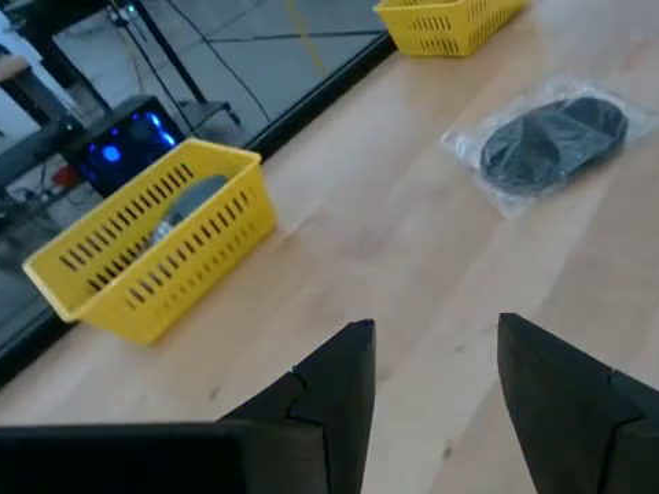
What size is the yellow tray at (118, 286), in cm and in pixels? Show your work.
Actual size ~ 14.4 cm
Edge pixels: (65, 319), (260, 171)
Size in pixels = sqrt((260 - 65)**2 + (319 - 171)**2) = 245 px
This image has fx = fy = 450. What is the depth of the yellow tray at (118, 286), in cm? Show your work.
Depth = focal length * actual size / size in pixels = 450 * 14.4 / 245 = 26.4 cm
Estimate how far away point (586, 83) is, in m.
0.336
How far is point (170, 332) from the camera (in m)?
0.289
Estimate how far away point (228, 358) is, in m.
0.256
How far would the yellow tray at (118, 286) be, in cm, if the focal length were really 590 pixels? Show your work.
Depth = focal length * actual size / size in pixels = 590 * 14.4 / 245 = 34.7 cm
